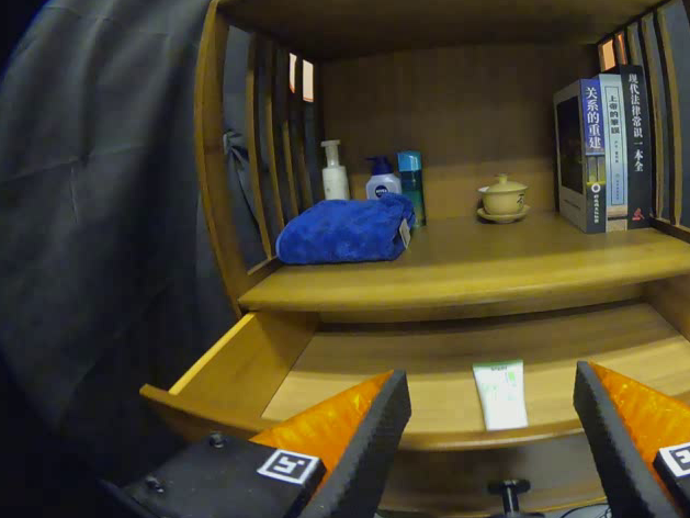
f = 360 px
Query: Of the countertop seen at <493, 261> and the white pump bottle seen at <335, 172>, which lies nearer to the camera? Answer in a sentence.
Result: In this photo, of the countertop seen at <493, 261> and the white pump bottle seen at <335, 172>, the one closer to the camera is the countertop.
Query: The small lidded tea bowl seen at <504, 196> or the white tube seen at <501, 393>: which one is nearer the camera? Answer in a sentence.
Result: Between the small lidded tea bowl seen at <504, 196> and the white tube seen at <501, 393>, the one more in the foreground is the white tube.
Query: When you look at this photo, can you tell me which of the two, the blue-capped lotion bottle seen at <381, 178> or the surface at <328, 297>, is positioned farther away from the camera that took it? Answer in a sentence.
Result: Between the blue-capped lotion bottle seen at <381, 178> and the surface at <328, 297>, the greater distance from the camera belongs to the blue-capped lotion bottle seen at <381, 178>.
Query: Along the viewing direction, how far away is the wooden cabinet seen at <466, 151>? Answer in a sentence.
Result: In camera coordinates, the wooden cabinet seen at <466, 151> has a depth of 61.6 cm.
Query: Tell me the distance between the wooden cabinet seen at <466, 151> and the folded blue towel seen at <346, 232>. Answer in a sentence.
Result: The vector from the wooden cabinet seen at <466, 151> to the folded blue towel seen at <346, 232> has a length of 32.4 cm.
